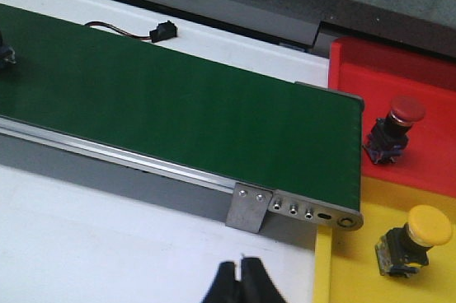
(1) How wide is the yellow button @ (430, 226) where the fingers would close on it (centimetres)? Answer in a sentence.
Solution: The physical width of the yellow button @ (430, 226) comes out to 3.5 centimetres.
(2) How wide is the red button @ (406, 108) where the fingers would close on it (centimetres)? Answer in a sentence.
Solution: The physical width of the red button @ (406, 108) comes out to 3.5 centimetres.
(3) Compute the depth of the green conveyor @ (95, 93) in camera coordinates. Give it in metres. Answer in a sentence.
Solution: The green conveyor @ (95, 93) sits 0.381 metres from the camera.
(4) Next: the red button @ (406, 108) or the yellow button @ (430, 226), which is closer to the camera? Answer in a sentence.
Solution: In this photo, of the red button @ (406, 108) and the yellow button @ (430, 226), the one closer to the camera is the yellow button.
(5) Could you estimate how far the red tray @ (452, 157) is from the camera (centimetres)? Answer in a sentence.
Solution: In camera coordinates, the red tray @ (452, 157) has a depth of 50.0 centimetres.
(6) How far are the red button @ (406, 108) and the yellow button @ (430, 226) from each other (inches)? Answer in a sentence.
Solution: In the real scene, the red button @ (406, 108) and the yellow button @ (430, 226) are separated by 5.7 inches, point to point.
